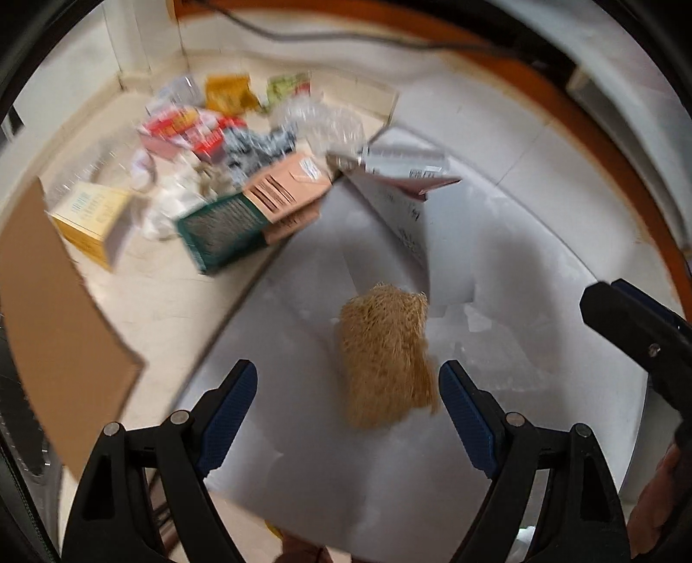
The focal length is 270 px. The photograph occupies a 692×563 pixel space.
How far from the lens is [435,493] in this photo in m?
0.152

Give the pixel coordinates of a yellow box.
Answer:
[89, 221]

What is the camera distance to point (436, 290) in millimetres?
165

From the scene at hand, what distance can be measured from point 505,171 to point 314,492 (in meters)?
0.344

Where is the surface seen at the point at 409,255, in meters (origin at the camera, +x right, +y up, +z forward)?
(0.052, 0.031, 0.208)

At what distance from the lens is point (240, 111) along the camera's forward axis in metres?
0.229

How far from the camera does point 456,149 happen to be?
0.245m

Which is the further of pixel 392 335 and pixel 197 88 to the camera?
pixel 197 88

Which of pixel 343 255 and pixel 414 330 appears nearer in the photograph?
pixel 414 330

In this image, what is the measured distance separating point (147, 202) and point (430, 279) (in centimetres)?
25.4

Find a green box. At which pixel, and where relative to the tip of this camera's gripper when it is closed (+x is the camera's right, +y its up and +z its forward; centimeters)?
(221, 230), offset (-7.3, 7.3, 1.2)

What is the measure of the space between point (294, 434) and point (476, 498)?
0.163 metres

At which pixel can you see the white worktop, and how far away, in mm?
(498, 269), 217 mm

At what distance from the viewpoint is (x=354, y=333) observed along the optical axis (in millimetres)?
144

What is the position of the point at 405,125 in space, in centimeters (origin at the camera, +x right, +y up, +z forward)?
(6.9, 19.2, 25.5)

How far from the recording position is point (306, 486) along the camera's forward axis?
0.479 feet

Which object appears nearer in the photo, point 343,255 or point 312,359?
point 312,359

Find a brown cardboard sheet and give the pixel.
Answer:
(56, 325)

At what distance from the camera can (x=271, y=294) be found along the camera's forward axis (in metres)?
0.184

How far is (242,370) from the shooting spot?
99 millimetres

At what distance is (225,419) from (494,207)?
0.293 metres

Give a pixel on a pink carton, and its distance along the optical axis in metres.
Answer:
(286, 191), 0.156 metres
